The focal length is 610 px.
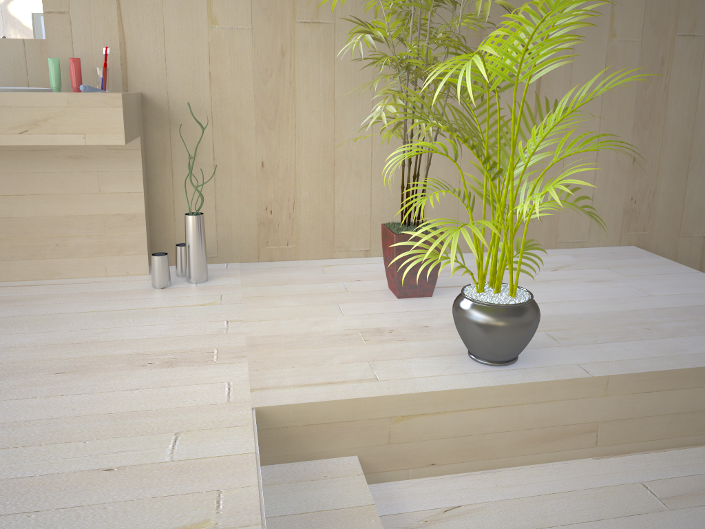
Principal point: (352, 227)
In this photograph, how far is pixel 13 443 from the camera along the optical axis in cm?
139

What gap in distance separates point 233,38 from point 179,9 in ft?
0.81

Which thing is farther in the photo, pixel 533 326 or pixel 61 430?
pixel 533 326

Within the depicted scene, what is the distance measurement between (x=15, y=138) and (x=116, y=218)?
1.92ft

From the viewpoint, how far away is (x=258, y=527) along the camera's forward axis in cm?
113

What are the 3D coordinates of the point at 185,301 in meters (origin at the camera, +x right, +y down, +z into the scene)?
(-0.64, 0.28, 2.33)

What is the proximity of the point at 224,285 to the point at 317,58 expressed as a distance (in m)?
1.08

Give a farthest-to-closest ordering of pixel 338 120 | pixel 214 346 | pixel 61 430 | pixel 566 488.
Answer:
pixel 338 120, pixel 214 346, pixel 566 488, pixel 61 430

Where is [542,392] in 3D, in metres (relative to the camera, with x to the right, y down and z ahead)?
(0.54, 0.47, 1.73)

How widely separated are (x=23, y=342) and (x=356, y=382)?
3.56ft

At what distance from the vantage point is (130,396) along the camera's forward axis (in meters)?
1.61

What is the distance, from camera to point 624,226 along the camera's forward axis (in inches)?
127

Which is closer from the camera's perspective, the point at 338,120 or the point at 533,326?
the point at 533,326

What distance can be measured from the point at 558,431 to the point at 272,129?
5.64ft

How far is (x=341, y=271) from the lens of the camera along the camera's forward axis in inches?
108

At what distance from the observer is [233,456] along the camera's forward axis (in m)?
1.35

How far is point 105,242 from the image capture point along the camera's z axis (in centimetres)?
258

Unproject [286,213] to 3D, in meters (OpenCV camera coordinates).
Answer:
(-0.31, -0.07, 2.85)

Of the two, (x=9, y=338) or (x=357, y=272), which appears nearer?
(x=9, y=338)

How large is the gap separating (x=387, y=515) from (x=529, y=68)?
7.12ft

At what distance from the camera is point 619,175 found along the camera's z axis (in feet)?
10.4

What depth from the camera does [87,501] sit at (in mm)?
1197

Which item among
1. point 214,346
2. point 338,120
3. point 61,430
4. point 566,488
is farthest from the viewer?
point 338,120
